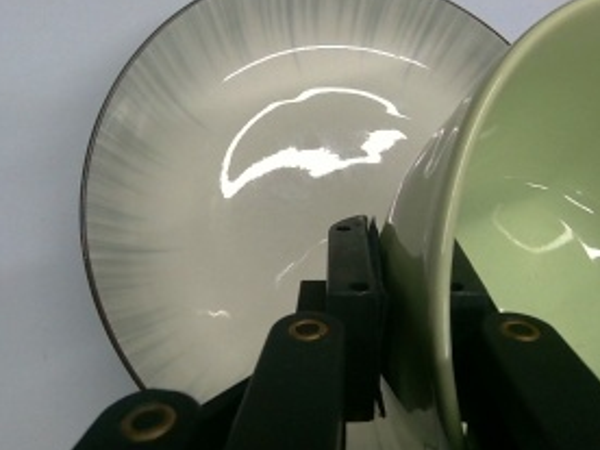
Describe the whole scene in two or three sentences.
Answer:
A black gripper reaches up from the bottom of the view and holds the rim of a glossy light green bowl between its jaws. Behind it is a round, shiny off-white plate with grey streaks around its rim and a dark edge. The background is plain and pale.
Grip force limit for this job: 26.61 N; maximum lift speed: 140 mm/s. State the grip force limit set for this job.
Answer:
26.61 N
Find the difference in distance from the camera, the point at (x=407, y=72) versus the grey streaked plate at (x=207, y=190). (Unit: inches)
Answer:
1.1
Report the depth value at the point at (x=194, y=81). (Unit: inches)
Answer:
6.5
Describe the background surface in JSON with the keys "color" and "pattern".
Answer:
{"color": "pale bluish white", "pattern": "plain"}
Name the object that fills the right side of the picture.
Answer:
A green bowl
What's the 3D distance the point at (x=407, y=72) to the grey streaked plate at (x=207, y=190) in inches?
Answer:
3.8
